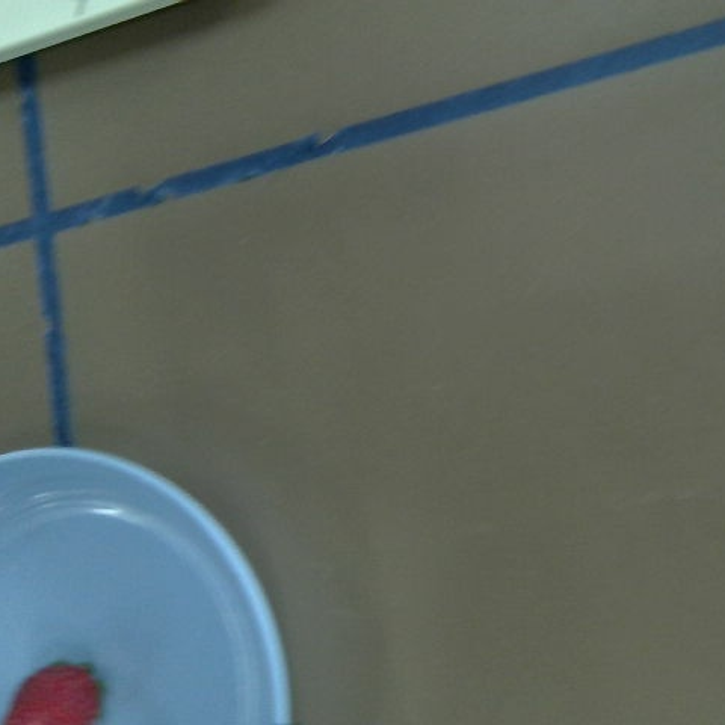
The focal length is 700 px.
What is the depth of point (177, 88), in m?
0.30
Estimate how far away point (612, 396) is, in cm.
25.7
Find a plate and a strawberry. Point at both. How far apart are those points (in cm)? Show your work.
Plate: pixel (139, 574), depth ≈ 28.3 cm
Strawberry: pixel (55, 701), depth ≈ 27.3 cm
Difference across the image ≈ 5.5 cm
Depth difference = 28.3 − 27.3 = 1.0 cm
Distance = √(difference across the image² + depth difference²) = √(5.5² + 1.0²) = 5.6 cm
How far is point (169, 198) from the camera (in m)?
0.30
